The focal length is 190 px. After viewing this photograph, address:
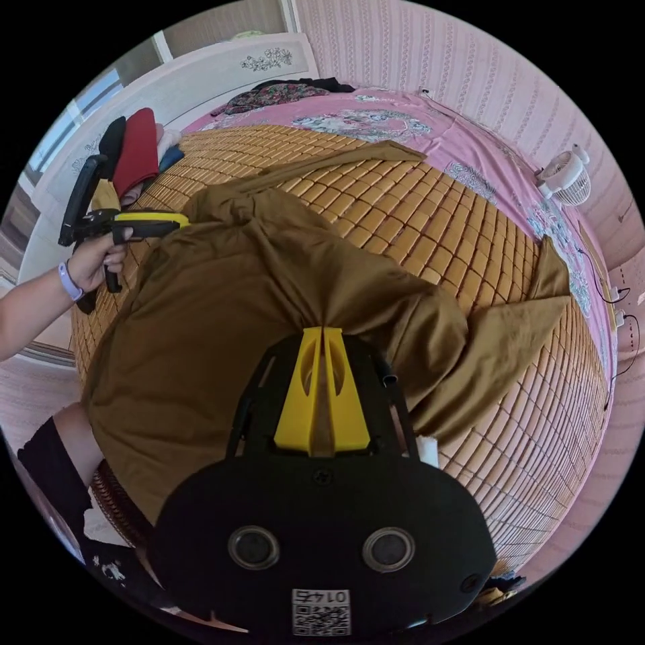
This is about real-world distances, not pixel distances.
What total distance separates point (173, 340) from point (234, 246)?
0.418ft

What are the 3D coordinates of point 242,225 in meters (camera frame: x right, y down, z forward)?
(-0.100, -0.125, 0.198)

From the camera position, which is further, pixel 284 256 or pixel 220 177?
pixel 220 177

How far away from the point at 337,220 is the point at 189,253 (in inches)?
7.55

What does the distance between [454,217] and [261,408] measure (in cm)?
30.1

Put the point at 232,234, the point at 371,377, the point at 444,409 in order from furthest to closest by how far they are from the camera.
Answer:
the point at 232,234
the point at 444,409
the point at 371,377

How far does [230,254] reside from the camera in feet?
0.63

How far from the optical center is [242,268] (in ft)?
0.61

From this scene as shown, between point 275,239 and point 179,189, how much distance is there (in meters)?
0.32

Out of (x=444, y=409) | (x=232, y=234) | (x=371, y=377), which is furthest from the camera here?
(x=232, y=234)

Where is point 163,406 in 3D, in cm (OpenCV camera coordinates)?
(-17.3, 8.4, 14.8)

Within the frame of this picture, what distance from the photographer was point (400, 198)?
0.20 meters

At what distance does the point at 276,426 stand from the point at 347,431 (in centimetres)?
2.6

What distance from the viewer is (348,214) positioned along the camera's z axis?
0.657 ft

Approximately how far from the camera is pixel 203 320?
17.5 cm

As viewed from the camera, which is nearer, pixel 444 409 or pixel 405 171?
pixel 444 409

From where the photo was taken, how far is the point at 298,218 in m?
0.19

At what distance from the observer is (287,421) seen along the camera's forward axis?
65 mm

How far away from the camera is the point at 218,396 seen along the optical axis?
0.16 metres

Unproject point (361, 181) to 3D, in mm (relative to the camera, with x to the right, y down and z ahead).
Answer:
(51, -204, 215)

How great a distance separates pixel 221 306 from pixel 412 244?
216 millimetres

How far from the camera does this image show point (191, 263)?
19.0 centimetres

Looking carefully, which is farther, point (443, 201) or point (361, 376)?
point (443, 201)
